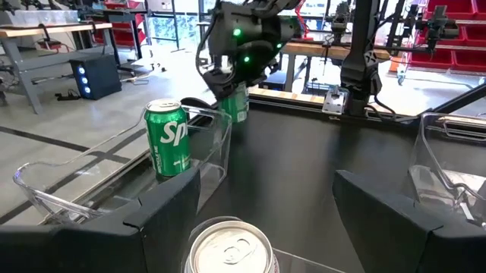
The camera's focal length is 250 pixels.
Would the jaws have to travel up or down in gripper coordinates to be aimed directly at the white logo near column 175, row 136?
Down
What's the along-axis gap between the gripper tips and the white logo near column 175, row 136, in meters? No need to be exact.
0.27 m
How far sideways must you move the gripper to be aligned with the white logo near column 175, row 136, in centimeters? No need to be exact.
Left: 12 cm
